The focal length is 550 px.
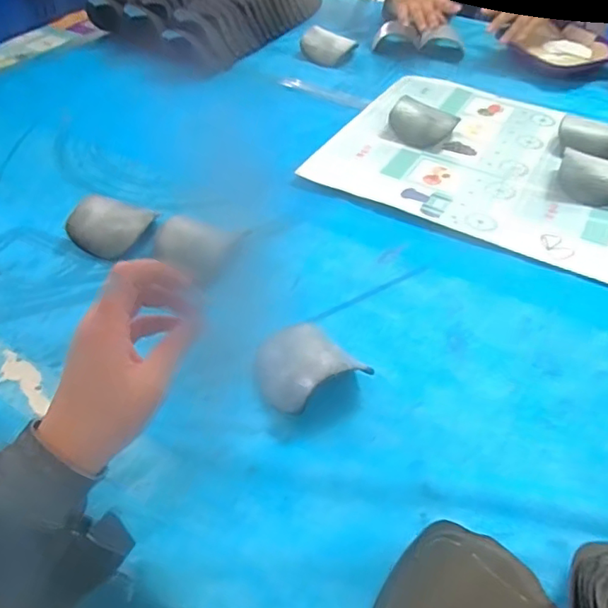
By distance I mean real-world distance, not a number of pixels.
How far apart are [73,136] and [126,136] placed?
0.078 m

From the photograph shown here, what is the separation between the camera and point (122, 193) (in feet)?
2.347

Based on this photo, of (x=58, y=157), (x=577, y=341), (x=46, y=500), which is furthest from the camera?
(x=58, y=157)

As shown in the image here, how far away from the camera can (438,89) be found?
36.98 inches

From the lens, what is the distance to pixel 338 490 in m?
0.430

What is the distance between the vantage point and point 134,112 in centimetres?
89.5

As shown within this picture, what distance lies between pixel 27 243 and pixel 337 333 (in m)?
0.389

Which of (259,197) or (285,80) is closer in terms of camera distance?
(259,197)

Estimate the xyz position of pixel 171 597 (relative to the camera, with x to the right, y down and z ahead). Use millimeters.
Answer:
(-91, 203, 380)

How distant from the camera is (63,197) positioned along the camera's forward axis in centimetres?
72.6

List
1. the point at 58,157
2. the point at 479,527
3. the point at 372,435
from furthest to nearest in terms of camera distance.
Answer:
the point at 58,157
the point at 372,435
the point at 479,527

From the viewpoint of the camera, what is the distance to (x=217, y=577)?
391mm

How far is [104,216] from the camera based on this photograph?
0.626m

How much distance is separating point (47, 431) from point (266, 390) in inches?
7.87

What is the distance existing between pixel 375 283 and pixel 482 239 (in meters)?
0.154

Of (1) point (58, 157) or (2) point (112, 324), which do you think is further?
(1) point (58, 157)

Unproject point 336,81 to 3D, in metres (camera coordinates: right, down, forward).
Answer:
(0.057, -0.393, 0.972)

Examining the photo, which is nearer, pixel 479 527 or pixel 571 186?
pixel 479 527

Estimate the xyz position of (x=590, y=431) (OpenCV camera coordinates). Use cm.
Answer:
(24.4, 10.9, 46.8)

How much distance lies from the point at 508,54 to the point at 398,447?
85.8cm

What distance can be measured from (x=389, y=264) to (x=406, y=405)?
0.634 ft

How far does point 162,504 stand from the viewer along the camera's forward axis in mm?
426

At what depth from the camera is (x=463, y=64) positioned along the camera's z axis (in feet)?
3.306
